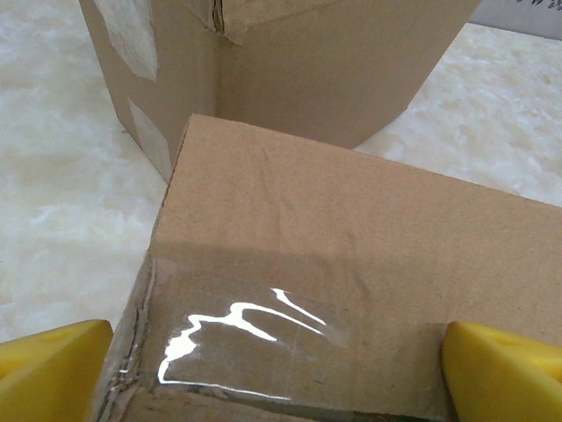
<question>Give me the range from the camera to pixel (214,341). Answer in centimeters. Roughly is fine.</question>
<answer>8 cm</answer>
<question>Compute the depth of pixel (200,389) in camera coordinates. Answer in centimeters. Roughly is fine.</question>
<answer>8 cm</answer>
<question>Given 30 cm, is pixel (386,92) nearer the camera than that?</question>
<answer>yes</answer>
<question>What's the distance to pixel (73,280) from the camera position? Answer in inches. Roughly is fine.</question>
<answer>9 in</answer>
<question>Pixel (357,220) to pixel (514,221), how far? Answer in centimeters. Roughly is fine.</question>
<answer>5 cm</answer>
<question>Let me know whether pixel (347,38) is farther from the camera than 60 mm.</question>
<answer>yes</answer>
